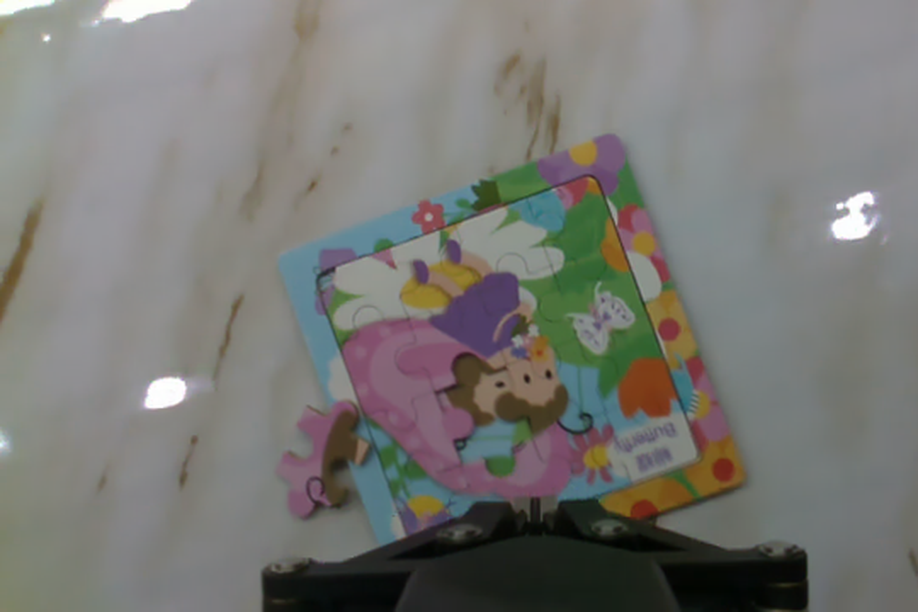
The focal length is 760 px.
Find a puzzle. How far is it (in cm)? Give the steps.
Pixel: (497, 328)
Endpoints: (357, 424), (680, 307)
Size in pixels = sqrt((680 - 357)**2 + (424 - 307)**2) = 344 px
Actual size ~ 13.8 cm
Distance = focal length * actual size / size in pixels = 760 * 13.8 / 344 = 30.5 cm
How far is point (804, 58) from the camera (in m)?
0.313
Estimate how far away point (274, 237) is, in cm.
31.7
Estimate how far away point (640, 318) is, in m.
0.307
